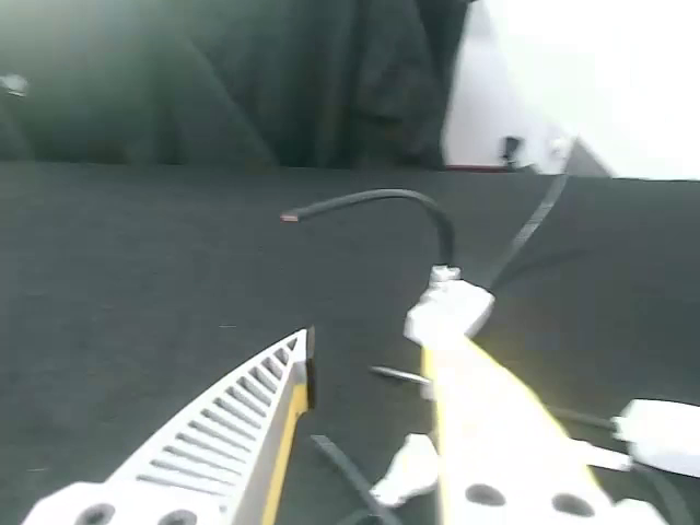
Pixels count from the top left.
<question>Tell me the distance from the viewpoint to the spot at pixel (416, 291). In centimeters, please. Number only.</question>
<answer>34.0</answer>
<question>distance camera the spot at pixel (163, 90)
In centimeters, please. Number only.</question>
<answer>44.9</answer>
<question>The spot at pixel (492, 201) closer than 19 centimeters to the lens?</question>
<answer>Nope</answer>
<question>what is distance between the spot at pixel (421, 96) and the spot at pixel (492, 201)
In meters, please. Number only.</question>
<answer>0.127</answer>
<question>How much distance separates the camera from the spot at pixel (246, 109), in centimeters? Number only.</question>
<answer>46.7</answer>
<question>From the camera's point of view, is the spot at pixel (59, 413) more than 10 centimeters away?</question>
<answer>Yep</answer>
